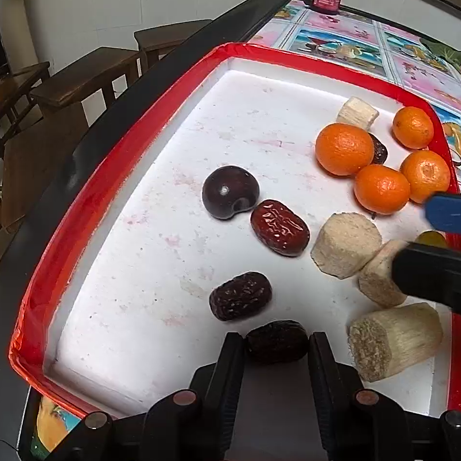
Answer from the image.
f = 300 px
> Judging by the image, how wide do you think the round dark purple plum is? In mm, please.
30 mm
> How far into the scene is the wrinkled dark-brown dried date, counting from the camera? In mm, please.
117 mm
> Kindly provide the distance between the glossy red jujube @ [280, 228] and the red-rimmed white foam tray @ [168, 140]. In mm, please.
111 mm
> Pick the farther one: the glossy red jujube or the red-rimmed white foam tray.
the red-rimmed white foam tray
